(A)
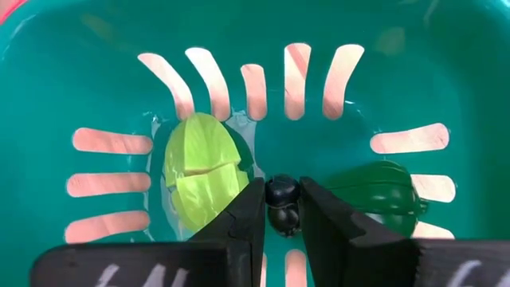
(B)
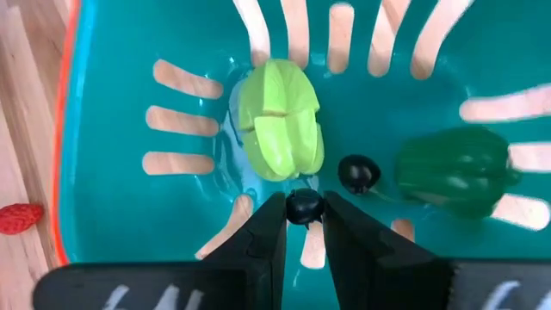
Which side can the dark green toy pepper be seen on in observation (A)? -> right
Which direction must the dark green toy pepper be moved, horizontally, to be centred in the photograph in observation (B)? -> left
